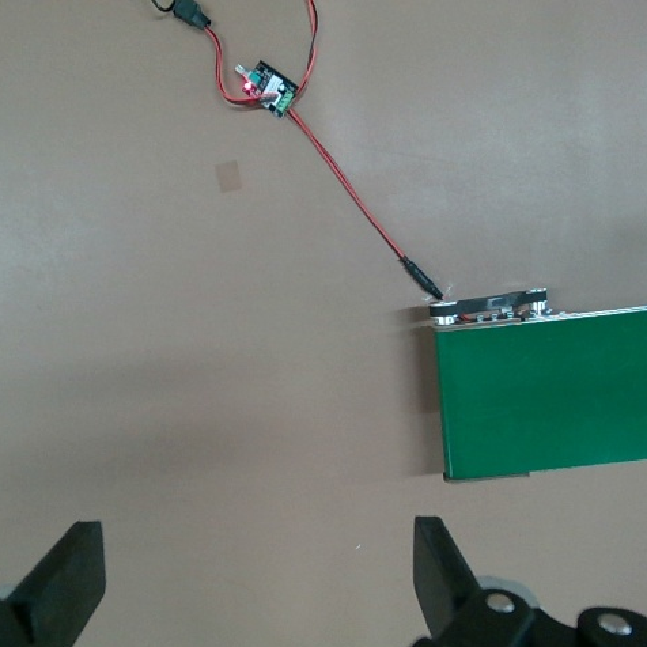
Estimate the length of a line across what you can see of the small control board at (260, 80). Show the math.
Actual size ≈ 6.5 cm
Edge pixels: (240, 65), (290, 103)
Size in pixels = √((290 - 240)² + (103 - 65)²) = 63 px
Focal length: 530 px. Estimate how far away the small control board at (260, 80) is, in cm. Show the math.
Depth = focal length · actual size / size in pixels = 530 · 6.5 / 63 = 54.7 cm
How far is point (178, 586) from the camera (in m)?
0.618
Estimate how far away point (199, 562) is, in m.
0.613
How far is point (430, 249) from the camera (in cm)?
55.5
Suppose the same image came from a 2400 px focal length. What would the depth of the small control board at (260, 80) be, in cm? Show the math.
Depth = focal length · actual size / size in pixels = 2400 · 6.5 / 63 = 247.6 cm
